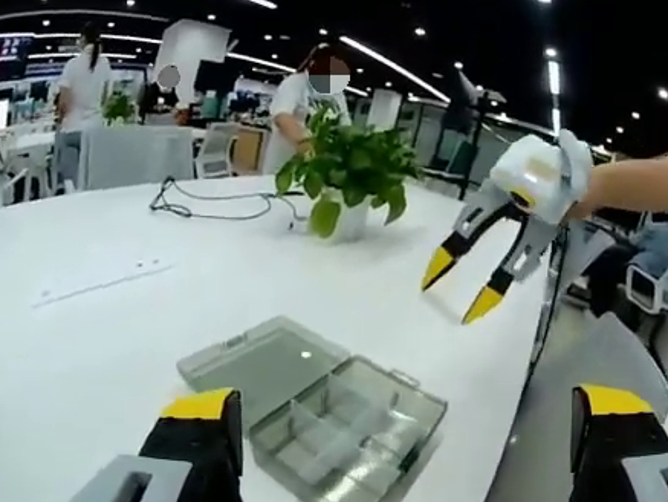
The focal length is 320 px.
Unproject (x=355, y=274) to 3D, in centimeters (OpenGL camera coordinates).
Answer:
(4.1, -4.6, -63.0)

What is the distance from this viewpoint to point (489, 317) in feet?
1.793

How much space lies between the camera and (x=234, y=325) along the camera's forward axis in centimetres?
41.9

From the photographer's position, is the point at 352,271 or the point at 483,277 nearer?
the point at 352,271

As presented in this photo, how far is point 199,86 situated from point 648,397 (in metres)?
4.044

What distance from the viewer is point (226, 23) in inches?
171.94

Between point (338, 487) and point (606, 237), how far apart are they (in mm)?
1610

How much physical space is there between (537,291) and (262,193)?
90.6 centimetres

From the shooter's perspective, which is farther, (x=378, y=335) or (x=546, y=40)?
(x=546, y=40)

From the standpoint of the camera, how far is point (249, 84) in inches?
211.03

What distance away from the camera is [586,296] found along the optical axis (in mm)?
2264

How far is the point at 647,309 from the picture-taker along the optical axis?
1.416 metres

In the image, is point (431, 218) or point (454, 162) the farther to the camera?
point (454, 162)

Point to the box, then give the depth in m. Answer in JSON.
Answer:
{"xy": [343, 424], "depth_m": 0.295}

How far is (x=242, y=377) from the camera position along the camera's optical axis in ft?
0.992

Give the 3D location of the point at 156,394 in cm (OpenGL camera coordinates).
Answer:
(-19.5, -14.5, -27.9)

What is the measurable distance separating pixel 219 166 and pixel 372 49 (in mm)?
3491

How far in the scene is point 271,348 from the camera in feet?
1.171
